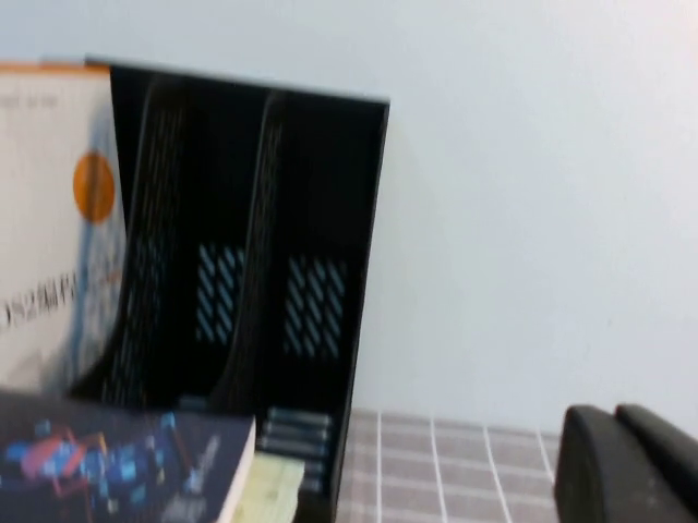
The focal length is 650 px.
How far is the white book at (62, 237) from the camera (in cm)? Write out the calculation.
Actual size: about 22.5 cm
Edge pixels: (62, 67), (62, 390)
Size in pixels = 390 - 67 = 323 px
Depth = focal length * actual size / size in pixels = 650 * 22.5 / 323 = 45.3 cm
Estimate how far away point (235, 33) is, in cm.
52.7
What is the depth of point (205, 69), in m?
0.539
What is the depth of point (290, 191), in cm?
53.8
